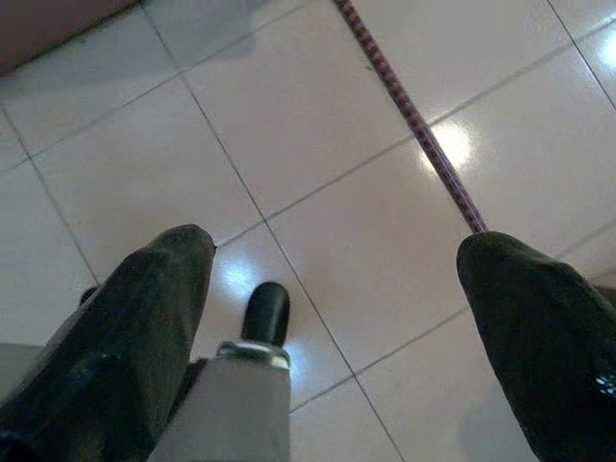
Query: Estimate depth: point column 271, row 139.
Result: 62.5 cm
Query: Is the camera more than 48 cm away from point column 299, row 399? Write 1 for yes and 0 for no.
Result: 1
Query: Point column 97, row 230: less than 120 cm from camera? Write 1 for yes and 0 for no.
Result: 1
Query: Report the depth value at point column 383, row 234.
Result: 62.1 cm
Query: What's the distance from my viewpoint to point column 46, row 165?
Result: 62.3 cm
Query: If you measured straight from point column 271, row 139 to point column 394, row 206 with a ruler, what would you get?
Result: 22.3 cm
